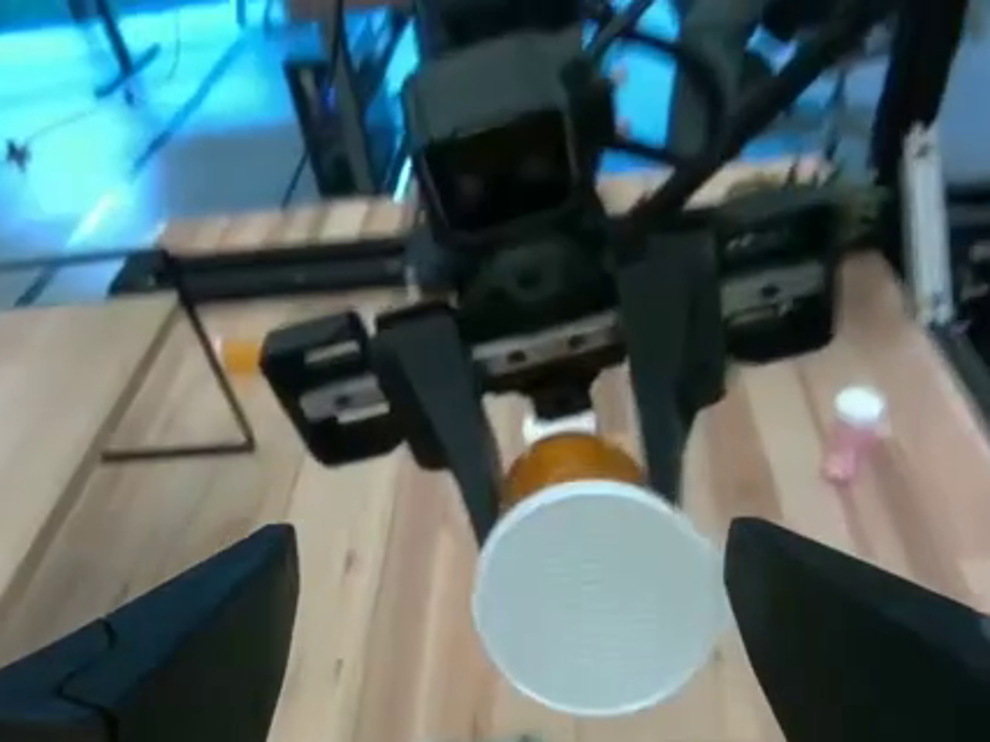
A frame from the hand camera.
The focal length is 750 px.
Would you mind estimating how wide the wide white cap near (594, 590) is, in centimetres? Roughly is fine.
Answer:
4 centimetres
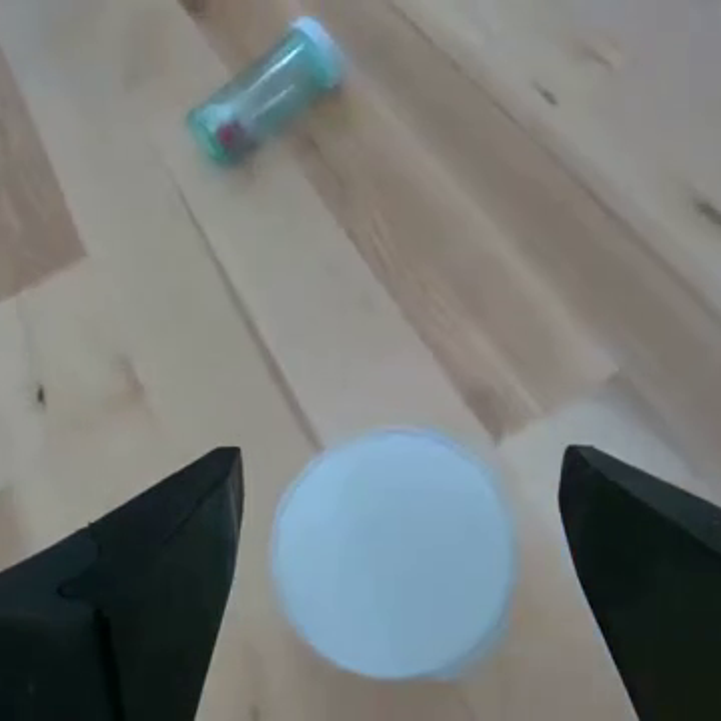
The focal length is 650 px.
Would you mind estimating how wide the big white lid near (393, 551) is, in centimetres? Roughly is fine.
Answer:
5 centimetres
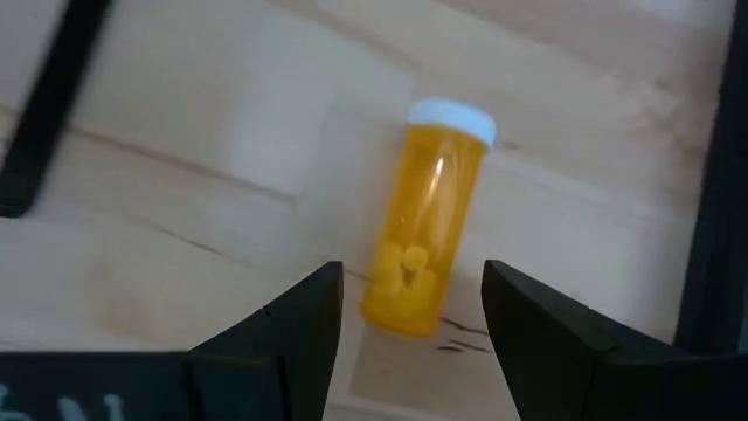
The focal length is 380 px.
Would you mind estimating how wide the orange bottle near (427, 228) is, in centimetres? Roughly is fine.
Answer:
2 centimetres
